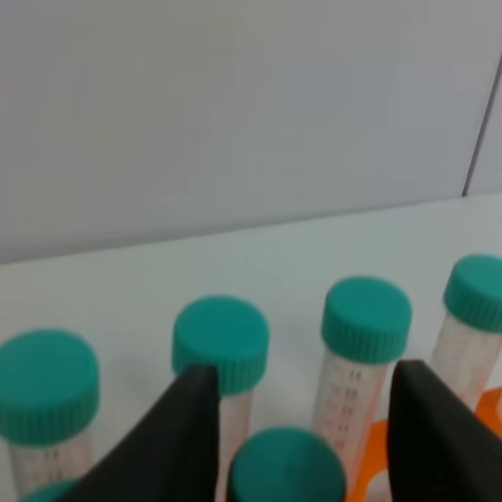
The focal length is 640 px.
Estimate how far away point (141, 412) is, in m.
0.240
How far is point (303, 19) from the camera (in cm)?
32.2
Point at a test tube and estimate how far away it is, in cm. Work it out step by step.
Pixel: (287, 465)
Edges: (232, 464), (341, 464)
Apparent span = 341 − 232 = 109 px
Real span ≈ 1.5 cm
Depth = focal length × real span ÷ apparent span = 640 × 1.5 ÷ 109 = 8.8 cm
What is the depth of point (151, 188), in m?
0.337
